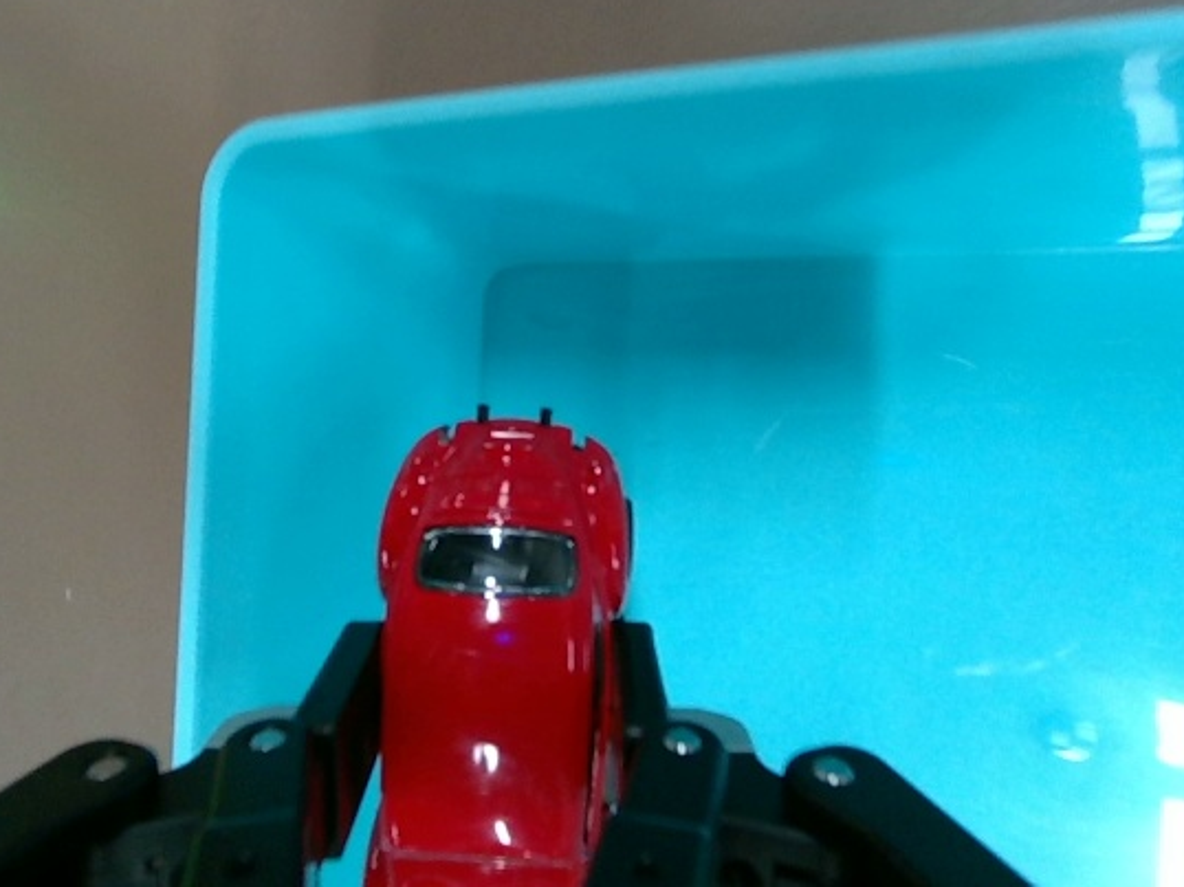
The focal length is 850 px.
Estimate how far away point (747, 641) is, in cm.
22.9
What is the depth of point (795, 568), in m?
0.226
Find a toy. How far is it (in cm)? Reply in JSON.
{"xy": [500, 670], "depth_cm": 13.8}
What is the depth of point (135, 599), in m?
0.313
